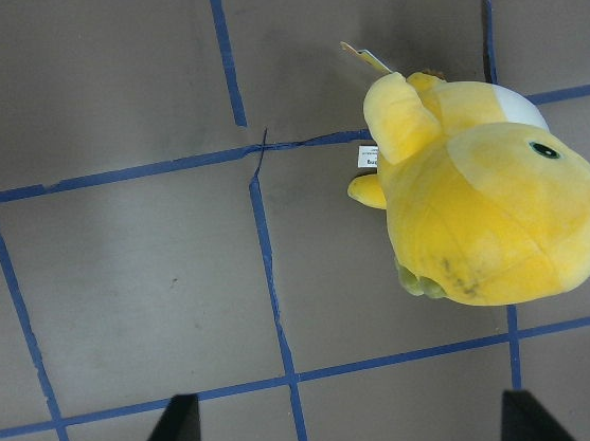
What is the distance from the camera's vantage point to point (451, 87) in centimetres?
37.4

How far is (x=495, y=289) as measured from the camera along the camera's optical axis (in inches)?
10.44

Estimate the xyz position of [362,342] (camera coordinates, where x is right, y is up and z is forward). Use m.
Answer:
(0.069, -0.124, 0.498)

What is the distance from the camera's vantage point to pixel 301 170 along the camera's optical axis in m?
0.461

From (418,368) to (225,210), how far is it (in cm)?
25.8

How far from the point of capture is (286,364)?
500 mm

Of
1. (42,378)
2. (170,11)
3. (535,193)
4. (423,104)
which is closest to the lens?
(535,193)

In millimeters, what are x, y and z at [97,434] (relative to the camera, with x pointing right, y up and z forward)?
(-203, -221, 507)

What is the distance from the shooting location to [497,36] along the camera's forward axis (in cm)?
44.4

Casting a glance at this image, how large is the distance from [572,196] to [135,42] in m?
0.365

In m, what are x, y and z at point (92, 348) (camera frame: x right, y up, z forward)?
(-0.200, -0.127, 0.488)

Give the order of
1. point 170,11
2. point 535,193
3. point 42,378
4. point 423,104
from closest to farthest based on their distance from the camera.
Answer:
1. point 535,193
2. point 423,104
3. point 170,11
4. point 42,378

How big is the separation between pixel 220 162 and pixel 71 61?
0.504ft

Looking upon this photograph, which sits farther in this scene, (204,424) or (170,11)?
(204,424)

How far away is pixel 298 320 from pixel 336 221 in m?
0.108

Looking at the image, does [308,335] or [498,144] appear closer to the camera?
[498,144]

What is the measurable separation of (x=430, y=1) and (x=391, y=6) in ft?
0.116

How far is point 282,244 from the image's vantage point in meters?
0.475

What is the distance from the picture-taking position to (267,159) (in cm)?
45.8

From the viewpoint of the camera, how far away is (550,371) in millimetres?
514

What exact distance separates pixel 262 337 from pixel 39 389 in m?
0.229

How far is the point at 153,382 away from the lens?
1.634 ft
